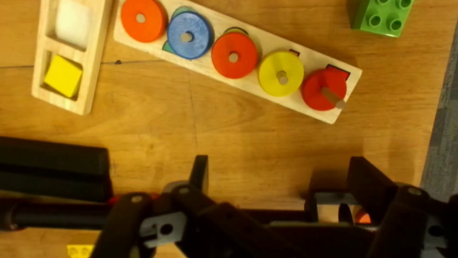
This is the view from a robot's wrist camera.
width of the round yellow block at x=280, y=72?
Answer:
38 mm.
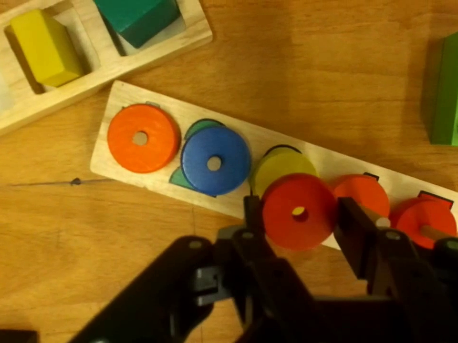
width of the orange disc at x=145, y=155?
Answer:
37 mm.
